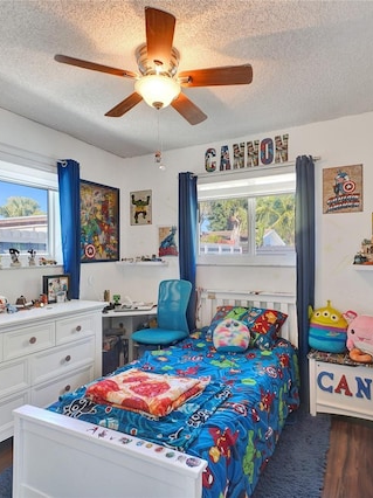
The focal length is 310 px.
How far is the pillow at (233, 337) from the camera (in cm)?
260.4
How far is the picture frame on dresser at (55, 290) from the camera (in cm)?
289.3
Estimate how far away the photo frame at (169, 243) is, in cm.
360.0
